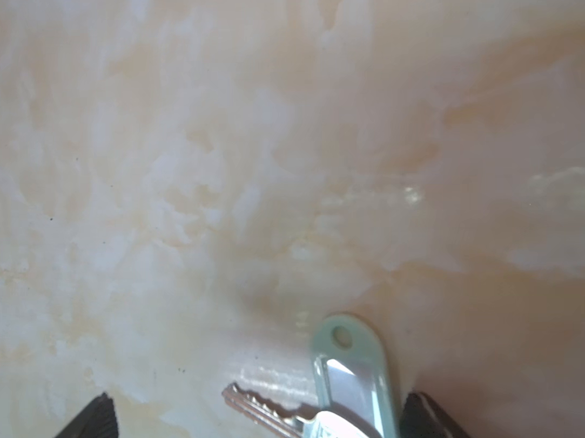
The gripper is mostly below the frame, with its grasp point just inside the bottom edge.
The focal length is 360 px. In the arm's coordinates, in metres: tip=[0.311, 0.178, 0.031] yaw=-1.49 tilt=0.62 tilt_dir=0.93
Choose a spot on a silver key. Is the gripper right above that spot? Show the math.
Silver key: at (323, 435)
Where the gripper would land: (290, 380)
Error right in the image ~ 0.012 m
Error up in the image ~ -0.012 m
Image right, in the arm's axes = (cos(yaw), sin(yaw)) = (cos(-1.49), sin(-1.49)) = (0.081, -0.997)
Image up, in the arm's axes = (-sin(yaw), cos(yaw)) = (0.997, 0.081)
Move = error right * image right + error up * image up = 0.012 * (0.081, -0.997) + (-0.012) * (0.997, 0.081) = (-0.011, -0.013) m
Goal = tip + move = (0.311, 0.178) + (-0.011, -0.013) = (0.300, 0.165) m
Length of the move = sqrt((-0.011)**2 + (-0.013)**2) = 0.017 m
Lined up (within 0.02 m)? 0.017 < 0.02, so yes
